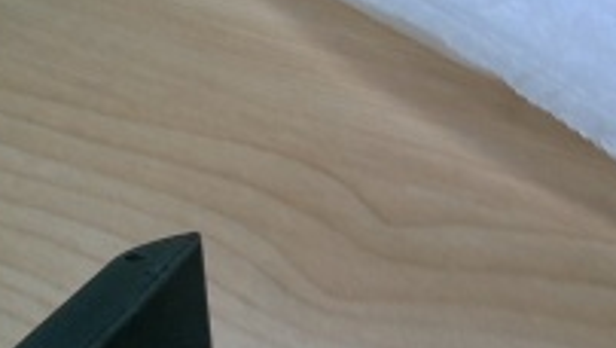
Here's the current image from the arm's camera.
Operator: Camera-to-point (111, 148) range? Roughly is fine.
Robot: It's 20 cm away.
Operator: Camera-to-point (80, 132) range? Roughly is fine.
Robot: It's 21 cm away.
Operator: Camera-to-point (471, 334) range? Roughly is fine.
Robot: It's 14 cm away.
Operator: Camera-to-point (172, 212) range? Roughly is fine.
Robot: It's 18 cm away.
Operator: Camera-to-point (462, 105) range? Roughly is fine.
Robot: It's 19 cm away.
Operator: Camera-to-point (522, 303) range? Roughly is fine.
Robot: It's 14 cm away.
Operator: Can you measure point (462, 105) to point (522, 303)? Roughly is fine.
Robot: It's about 7 cm.
